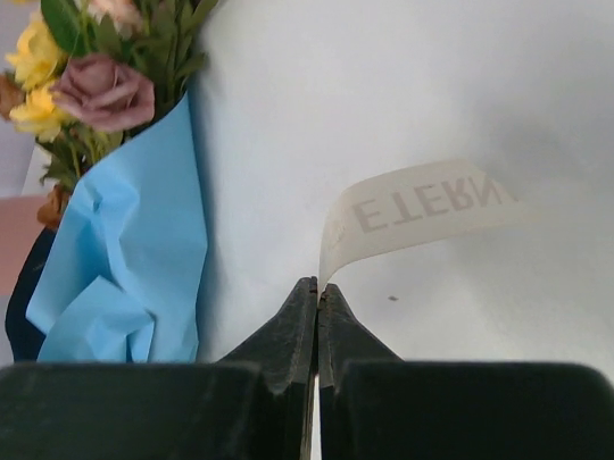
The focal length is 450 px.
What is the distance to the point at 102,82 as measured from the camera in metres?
0.27

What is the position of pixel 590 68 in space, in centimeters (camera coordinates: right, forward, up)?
(10.4, 15.9, 5.9)

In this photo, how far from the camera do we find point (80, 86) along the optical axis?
0.26m

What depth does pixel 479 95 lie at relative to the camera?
0.19m

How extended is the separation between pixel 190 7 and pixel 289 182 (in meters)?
0.13

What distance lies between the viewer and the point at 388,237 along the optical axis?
0.426 ft

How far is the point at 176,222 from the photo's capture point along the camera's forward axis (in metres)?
0.31

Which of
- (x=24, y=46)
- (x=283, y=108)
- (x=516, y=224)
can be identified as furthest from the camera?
(x=24, y=46)

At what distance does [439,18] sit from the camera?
0.20 meters

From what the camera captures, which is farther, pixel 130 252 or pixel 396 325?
pixel 130 252

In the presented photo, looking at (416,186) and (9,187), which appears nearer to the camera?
(416,186)

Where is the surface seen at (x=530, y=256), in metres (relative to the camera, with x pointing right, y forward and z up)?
(0.093, 0.182, -0.011)

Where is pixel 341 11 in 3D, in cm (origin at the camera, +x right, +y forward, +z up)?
(1.8, 23.6, 11.5)

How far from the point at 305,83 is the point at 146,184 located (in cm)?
12.0

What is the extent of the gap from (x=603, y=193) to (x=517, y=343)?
0.235ft

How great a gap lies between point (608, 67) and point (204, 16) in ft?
0.81

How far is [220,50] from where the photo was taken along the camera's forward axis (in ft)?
1.02

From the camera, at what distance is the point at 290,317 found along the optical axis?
108mm

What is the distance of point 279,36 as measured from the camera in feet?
0.89

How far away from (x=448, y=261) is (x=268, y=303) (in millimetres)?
140

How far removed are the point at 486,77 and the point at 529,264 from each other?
0.08 meters

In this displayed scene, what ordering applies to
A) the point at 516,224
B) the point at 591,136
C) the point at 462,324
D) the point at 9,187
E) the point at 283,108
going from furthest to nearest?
the point at 9,187
the point at 283,108
the point at 462,324
the point at 516,224
the point at 591,136

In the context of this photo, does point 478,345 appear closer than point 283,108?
Yes
